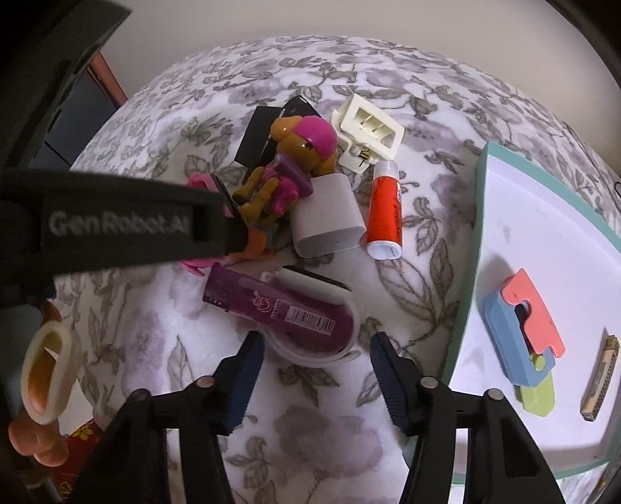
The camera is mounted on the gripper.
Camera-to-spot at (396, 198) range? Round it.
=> approximately 5 inches
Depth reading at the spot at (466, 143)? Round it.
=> approximately 7 inches
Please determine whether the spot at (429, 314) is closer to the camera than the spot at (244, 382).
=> nope
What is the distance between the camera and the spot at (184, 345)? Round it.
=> approximately 6 inches
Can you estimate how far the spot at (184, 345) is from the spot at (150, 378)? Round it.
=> approximately 2 inches
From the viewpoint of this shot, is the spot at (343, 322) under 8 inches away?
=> yep
